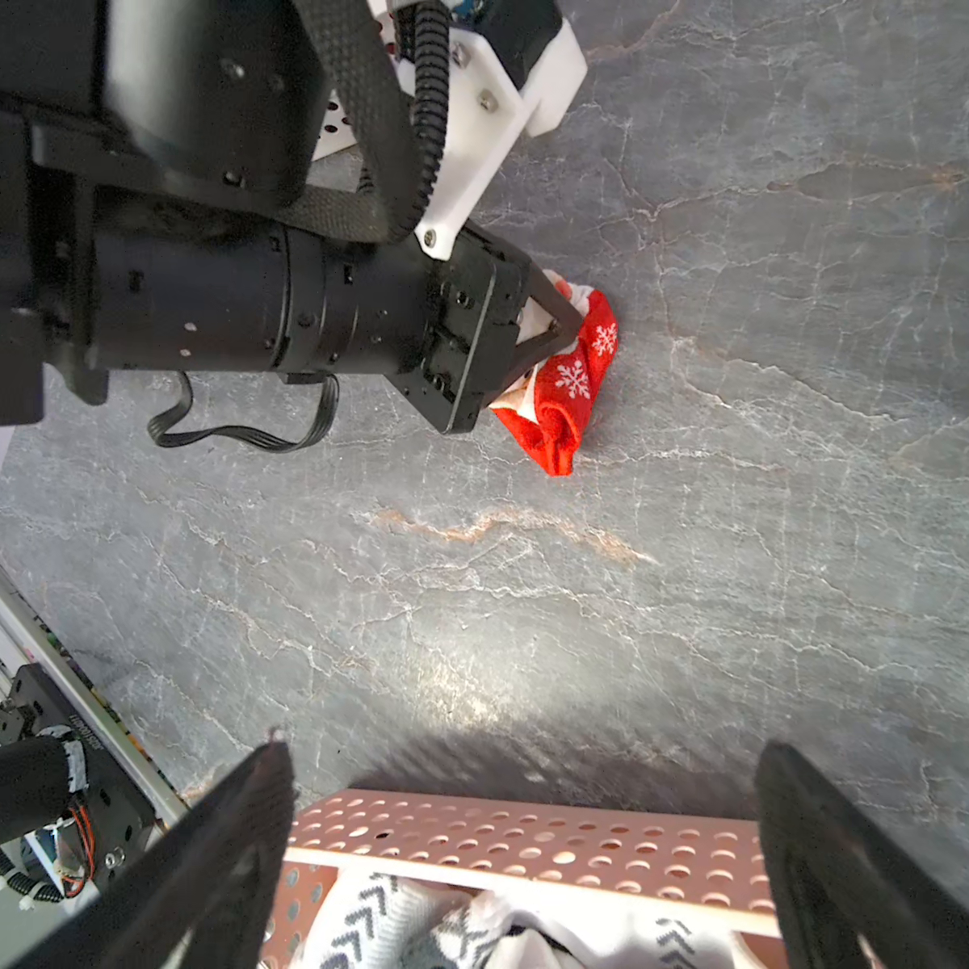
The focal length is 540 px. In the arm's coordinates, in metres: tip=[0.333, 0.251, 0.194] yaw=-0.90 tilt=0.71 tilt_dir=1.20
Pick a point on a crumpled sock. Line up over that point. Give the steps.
Crumpled sock: pixel (564, 395)
Going straight down, the gripper lands at: (670, 636)
Error right in the image ≈ -0.037 m
Error up in the image ≈ 0.102 m
Image right, in the arm's axes = (cos(yaw), sin(yaw)) = (cos(-0.90), sin(-0.90)) = (0.622, -0.783)
Image up, in the arm's axes = (-sin(yaw), cos(yaw)) = (0.783, 0.622)
Move = error right * image right + error up * image up = -0.037 * (0.622, -0.783) + 0.102 * (0.783, 0.622) = (0.057, 0.092) m
Goal = tip + move = (0.333, 0.251) + (0.057, 0.092) = (0.390, 0.343) m
Distance to move = sqrt(0.057^2 + 0.092^2) = 0.108 m
Already lined up (within 0.02 m)? 0.108 >= 0.02, so no
